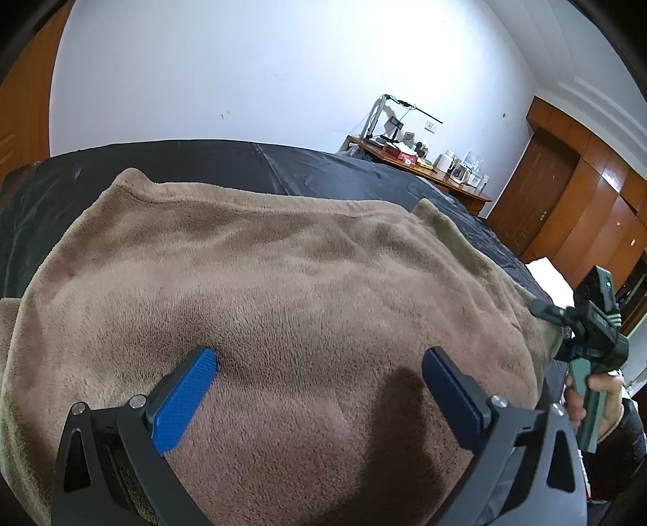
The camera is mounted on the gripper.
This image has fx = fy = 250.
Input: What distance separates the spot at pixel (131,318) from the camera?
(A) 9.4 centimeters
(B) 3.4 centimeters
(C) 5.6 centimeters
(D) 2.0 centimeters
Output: (A) 9.4 centimeters
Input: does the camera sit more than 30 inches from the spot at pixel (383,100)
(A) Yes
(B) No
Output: (A) Yes
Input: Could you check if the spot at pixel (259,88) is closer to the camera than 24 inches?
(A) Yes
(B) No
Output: (B) No
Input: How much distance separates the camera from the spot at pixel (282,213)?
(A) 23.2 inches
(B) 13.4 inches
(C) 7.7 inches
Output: (C) 7.7 inches
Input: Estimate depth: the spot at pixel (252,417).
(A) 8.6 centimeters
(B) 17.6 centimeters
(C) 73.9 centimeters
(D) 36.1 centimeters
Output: (A) 8.6 centimeters
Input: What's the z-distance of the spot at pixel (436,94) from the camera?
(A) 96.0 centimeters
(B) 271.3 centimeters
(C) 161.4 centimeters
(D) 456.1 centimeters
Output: (C) 161.4 centimeters
